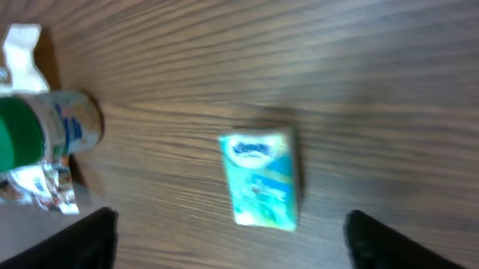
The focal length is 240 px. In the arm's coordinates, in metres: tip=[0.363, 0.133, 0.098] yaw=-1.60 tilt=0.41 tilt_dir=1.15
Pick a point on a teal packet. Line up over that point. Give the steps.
Teal packet: pixel (257, 150)
Going straight down, the gripper lands at: (280, 157)
Gap right in the image ≈ -0.016 m
Gap up in the image ≈ 0.003 m
Image right, in the arm's axes = (cos(yaw), sin(yaw)) = (cos(-1.60), sin(-1.60)) = (-0.029, -1.000)
Image up, in the arm's axes = (-sin(yaw), cos(yaw)) = (1.000, -0.029)
Move = gap right × image right + gap up × image up = -0.016 × (-0.029, -1.000) + 0.003 × (1.000, -0.029) = (0.003, 0.016) m
Target = tip + move = (0.363, 0.133) + (0.003, 0.016) = (0.366, 0.149) m
Distance to move = √(0.003² + 0.016²) = 0.016 m
Lined up before moving (within 0.02 m)? 0.016 < 0.02, so yes
